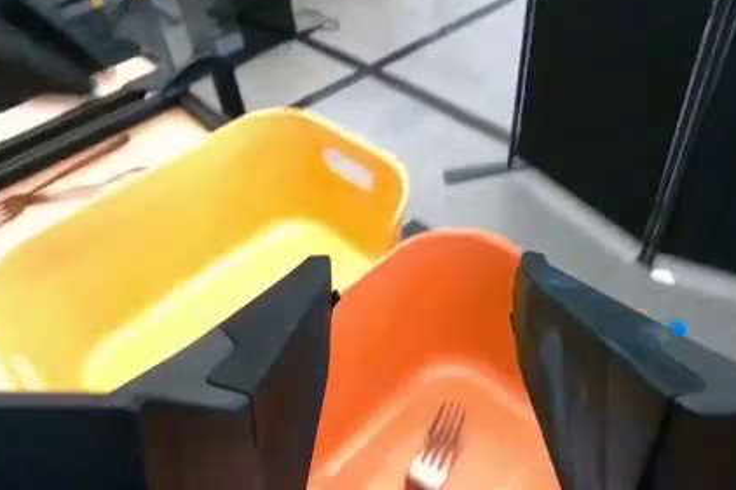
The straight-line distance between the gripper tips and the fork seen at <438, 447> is 12.1 inches.
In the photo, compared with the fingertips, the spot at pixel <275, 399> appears lower.
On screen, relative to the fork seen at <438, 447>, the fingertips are higher.
